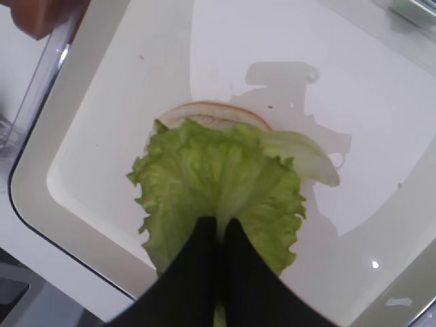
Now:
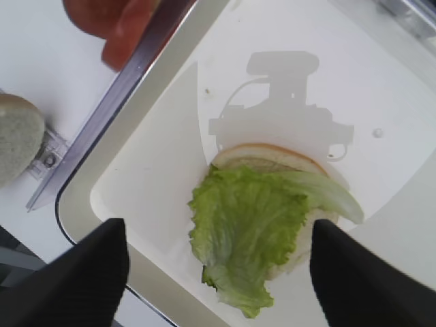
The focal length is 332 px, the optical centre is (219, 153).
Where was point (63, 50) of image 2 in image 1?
[2, 37]
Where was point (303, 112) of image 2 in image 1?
[237, 64]
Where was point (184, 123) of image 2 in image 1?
[125, 93]
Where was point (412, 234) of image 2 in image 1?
[364, 176]
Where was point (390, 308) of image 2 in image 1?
on the gripper
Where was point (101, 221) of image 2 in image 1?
[60, 206]
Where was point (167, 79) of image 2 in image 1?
[101, 49]
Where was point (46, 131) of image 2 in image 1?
out of view
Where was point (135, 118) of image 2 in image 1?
[75, 93]
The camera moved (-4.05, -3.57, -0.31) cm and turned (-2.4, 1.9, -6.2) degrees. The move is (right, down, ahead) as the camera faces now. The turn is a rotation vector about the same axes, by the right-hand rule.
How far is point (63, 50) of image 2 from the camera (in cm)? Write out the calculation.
Match in image 1: (2, 37)
Lens distortion: small
With the camera's turn undone = (2, 37) rotated by (2.4, -1.9, 6.2) degrees = (-3, -6)
Disparity in x = -3 - 63 = -66 px
Pixels from centre = -3 - 219 = -222 px
Depth = (focal length × move right - pixels from centre × move ahead) / disparity = (332 × (-4.05) - (-222) × (-0.31)) / (-66) = (-1344.6 - 68.82) / (-66) = -1413.42 / (-66) = 21.4 cm
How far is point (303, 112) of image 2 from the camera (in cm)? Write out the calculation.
Match in image 1: (237, 64)
Lens distortion: small
With the camera's turn undone = (237, 64) rotated by (2.4, -1.9, 6.2) degrees = (237, 51)
Disparity in x = 237 - 303 = -66 px
Pixels from centre = 237 - 219 = 18 px
Depth = (focal length × move right - pixels from centre × move ahead) / disparity = (332 × (-4.05) - 18 × (-0.31)) / (-66) = (-1344.6 - (-5.58)) / (-66) = -1339.02 / (-66) = 20.3 cm
